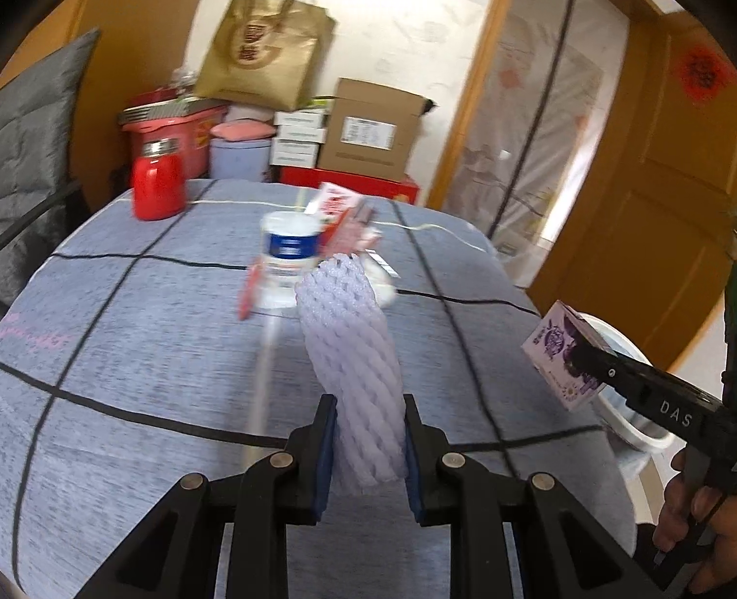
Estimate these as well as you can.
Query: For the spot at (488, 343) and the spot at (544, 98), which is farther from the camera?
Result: spot at (544, 98)
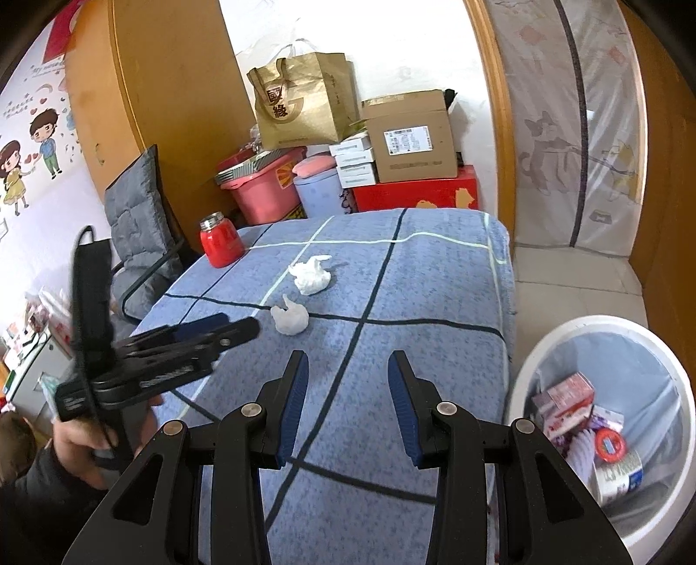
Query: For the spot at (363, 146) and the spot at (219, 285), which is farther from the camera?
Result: spot at (363, 146)
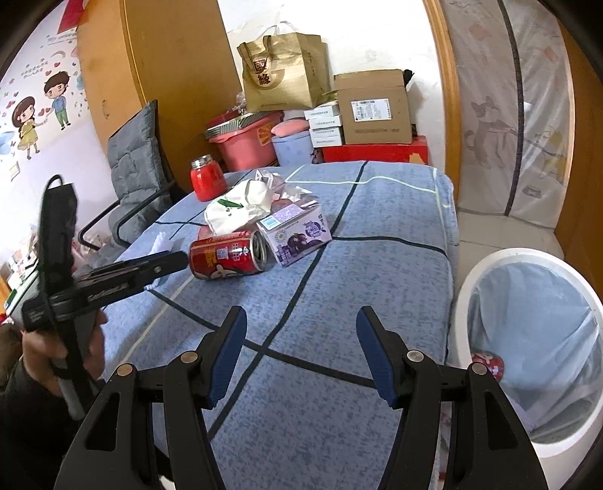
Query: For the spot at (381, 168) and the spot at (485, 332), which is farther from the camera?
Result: spot at (381, 168)
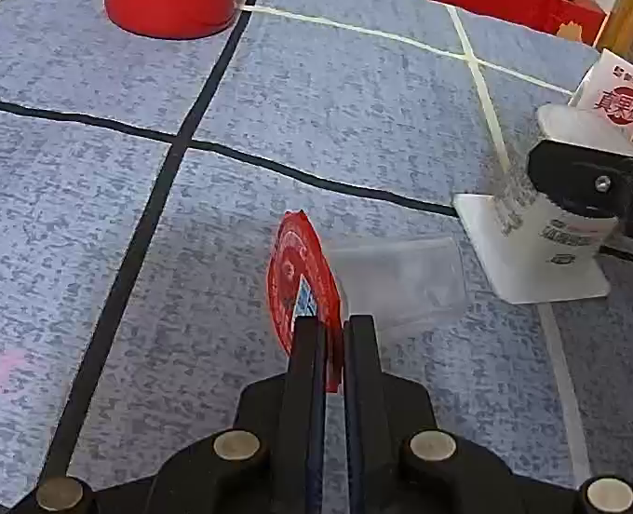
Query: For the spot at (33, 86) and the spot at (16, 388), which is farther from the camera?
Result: spot at (33, 86)
